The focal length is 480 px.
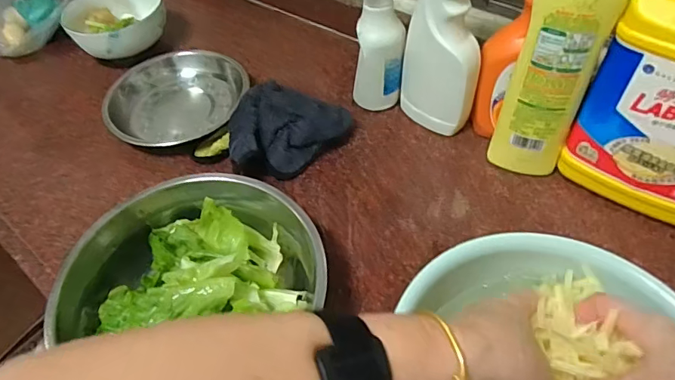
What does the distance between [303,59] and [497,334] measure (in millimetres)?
528

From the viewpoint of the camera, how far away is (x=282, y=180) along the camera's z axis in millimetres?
546

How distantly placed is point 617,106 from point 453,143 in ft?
0.586

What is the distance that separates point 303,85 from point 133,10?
0.338 metres

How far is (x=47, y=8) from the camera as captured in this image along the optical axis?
2.562ft

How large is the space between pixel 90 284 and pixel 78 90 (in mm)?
386

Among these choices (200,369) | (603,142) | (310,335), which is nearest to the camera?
(200,369)

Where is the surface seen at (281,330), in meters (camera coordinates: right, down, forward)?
(-0.025, 0.061, 0.207)

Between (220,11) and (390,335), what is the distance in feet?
2.434

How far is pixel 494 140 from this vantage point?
0.542 metres

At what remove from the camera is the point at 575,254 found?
37.5 cm

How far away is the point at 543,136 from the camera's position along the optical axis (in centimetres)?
49.2

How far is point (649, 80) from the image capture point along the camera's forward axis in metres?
0.406

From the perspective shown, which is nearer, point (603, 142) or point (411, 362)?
point (411, 362)

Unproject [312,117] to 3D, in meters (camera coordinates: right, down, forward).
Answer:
(-0.029, -0.084, 0.544)

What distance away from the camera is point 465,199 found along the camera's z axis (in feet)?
1.728

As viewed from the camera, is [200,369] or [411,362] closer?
[200,369]

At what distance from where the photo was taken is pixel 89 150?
1.956ft

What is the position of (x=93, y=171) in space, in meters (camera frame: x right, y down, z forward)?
(-0.307, -0.024, 0.576)

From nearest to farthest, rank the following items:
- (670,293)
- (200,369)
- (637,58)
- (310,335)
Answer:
1. (200,369)
2. (310,335)
3. (670,293)
4. (637,58)

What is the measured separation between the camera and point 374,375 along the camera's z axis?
0.723 feet

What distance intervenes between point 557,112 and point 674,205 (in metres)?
0.137

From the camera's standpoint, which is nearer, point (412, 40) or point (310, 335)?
point (310, 335)
